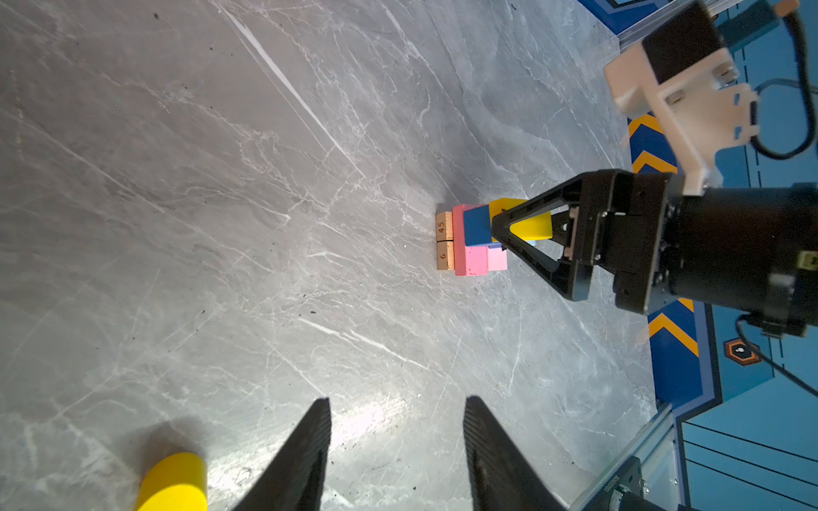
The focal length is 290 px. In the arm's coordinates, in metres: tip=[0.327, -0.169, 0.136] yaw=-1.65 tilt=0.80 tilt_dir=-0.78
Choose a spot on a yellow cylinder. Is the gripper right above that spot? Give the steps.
Yellow cylinder: at (174, 483)
Spot straight below the gripper: (295, 349)
Gap right in the image ≈ -0.060 m
Gap up in the image ≈ -0.047 m
Image right, in the arm's axes = (cos(yaw), sin(yaw)) = (cos(-1.65), sin(-1.65)) = (-0.079, -0.997)
Image up, in the arm's axes = (-sin(yaw), cos(yaw)) = (0.997, -0.079)
Move = gap right × image right + gap up × image up = -0.060 × (-0.079, -0.997) + (-0.047) × (0.997, -0.079) = (-0.042, 0.064) m
Target = tip + move = (0.327, -0.169) + (-0.042, 0.064) = (0.285, -0.105) m
Length of the move = √((-0.042)² + 0.064²) = 0.077 m
Lined up (within 0.02 m)? 0.077 ≥ 0.02, so no
